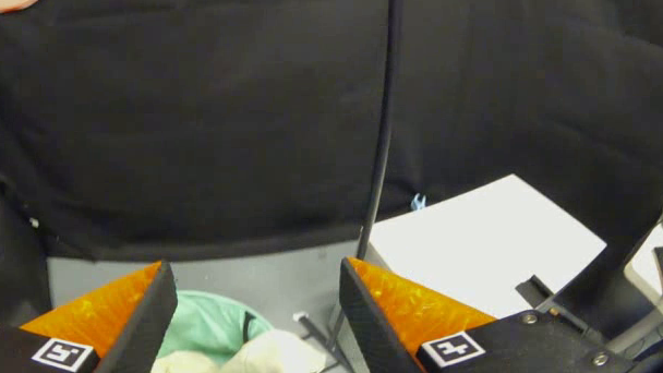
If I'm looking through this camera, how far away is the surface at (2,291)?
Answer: 805 mm
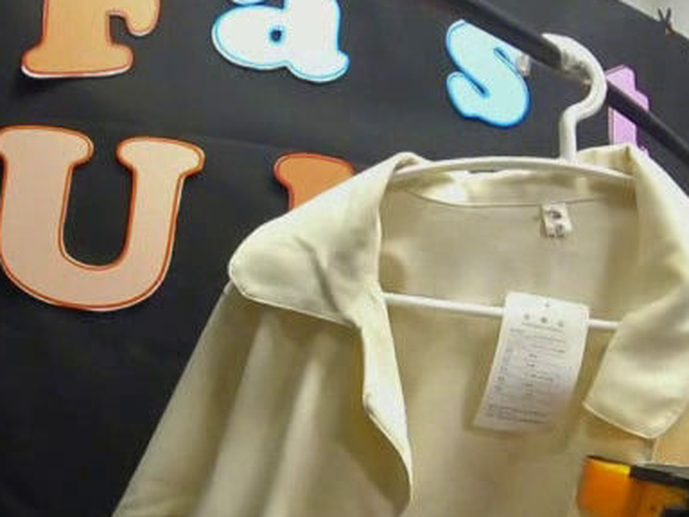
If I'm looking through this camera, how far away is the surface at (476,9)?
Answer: 287 mm
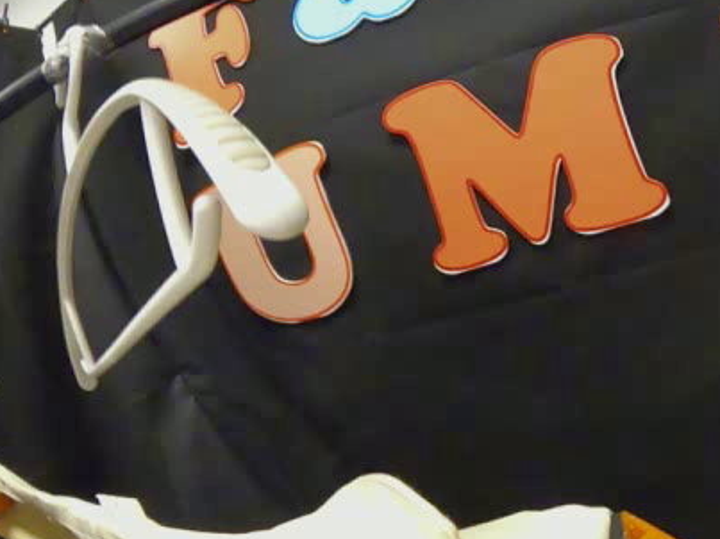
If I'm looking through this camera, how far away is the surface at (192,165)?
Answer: 1074 mm
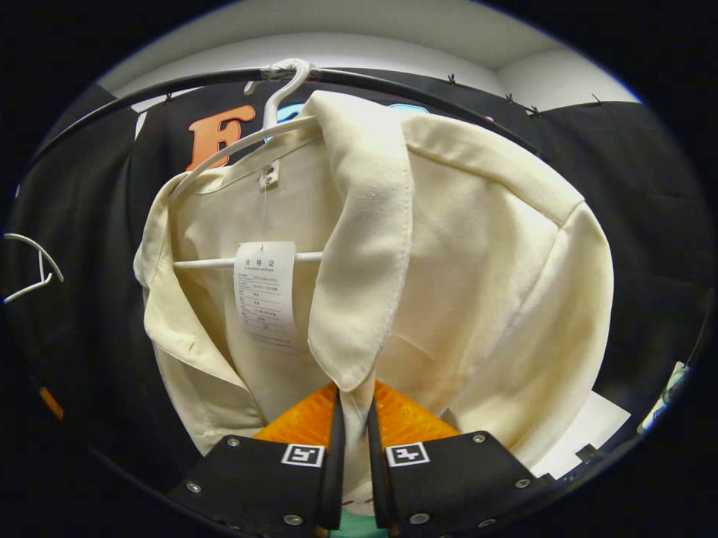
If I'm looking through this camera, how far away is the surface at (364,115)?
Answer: 102 mm
